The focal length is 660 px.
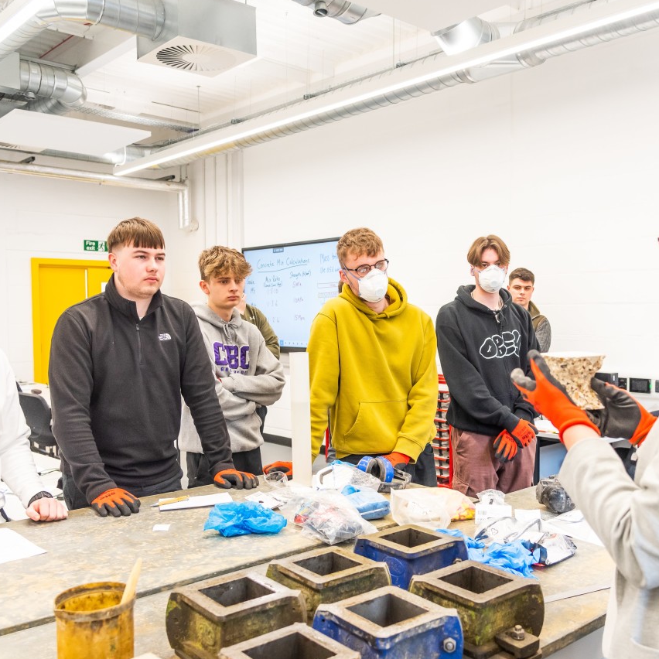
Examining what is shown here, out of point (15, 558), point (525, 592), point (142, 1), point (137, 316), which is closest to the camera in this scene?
point (525, 592)

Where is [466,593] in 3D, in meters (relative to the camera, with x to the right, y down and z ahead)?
(0.24, 0.46, 1.15)

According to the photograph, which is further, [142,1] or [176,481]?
[142,1]

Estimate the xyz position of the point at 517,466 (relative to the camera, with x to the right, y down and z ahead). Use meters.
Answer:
(0.81, 0.59, 2.84)

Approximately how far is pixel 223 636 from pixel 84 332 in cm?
128

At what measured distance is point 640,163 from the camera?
419 cm

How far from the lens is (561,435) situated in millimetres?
1120

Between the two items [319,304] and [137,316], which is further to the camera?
[319,304]

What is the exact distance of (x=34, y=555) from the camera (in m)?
1.56

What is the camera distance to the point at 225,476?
218 cm

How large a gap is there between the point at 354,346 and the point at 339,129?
4214mm

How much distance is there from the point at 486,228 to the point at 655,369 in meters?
1.62

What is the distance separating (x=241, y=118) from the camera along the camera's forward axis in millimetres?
6862

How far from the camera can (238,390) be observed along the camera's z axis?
9.21 feet

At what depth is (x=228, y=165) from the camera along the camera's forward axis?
748cm

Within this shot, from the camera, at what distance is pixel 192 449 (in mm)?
2749

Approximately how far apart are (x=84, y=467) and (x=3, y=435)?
10.8 inches

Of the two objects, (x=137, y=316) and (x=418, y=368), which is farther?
(x=418, y=368)

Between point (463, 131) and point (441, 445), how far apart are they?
2.44 meters

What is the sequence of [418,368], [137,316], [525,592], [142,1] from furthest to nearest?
1. [142,1]
2. [418,368]
3. [137,316]
4. [525,592]

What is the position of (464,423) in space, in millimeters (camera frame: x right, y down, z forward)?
(572, 399, 2806)

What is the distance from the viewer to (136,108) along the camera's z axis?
22.8 feet

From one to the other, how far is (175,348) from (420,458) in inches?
41.0
